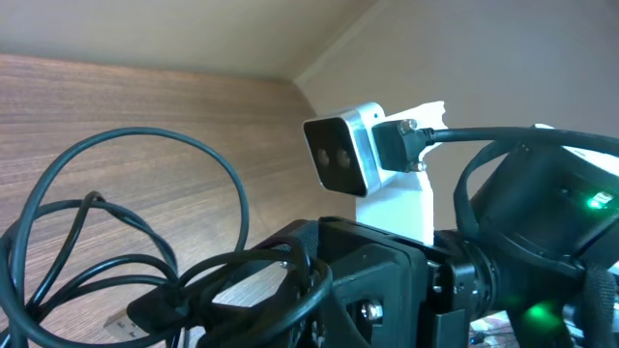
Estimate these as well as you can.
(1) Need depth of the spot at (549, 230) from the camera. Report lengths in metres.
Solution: approx. 0.157 m
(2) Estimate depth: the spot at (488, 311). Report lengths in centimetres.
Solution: approx. 18.1 cm
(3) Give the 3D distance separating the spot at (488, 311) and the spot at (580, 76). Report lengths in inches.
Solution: approx. 29.7 in
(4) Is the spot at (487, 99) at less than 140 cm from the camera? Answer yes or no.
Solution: yes
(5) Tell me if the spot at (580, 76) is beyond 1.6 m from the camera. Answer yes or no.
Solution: no
